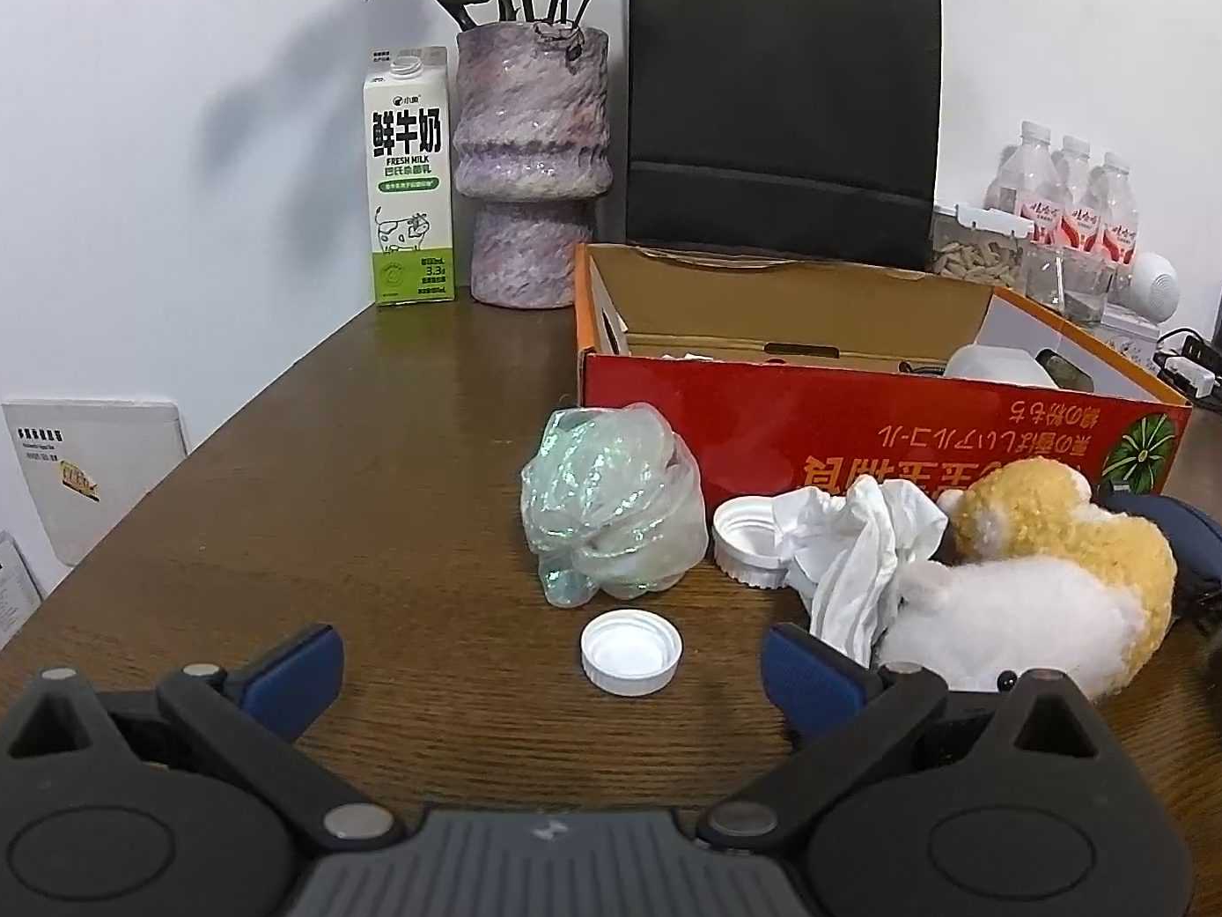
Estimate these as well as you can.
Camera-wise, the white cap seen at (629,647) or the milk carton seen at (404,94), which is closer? The white cap, it seems.
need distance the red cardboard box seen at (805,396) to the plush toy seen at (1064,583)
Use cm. Looks like 12cm.
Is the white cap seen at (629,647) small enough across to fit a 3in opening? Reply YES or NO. YES
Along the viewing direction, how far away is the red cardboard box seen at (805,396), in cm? That's 23cm.
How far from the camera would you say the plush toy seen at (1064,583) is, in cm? 14cm, roughly.
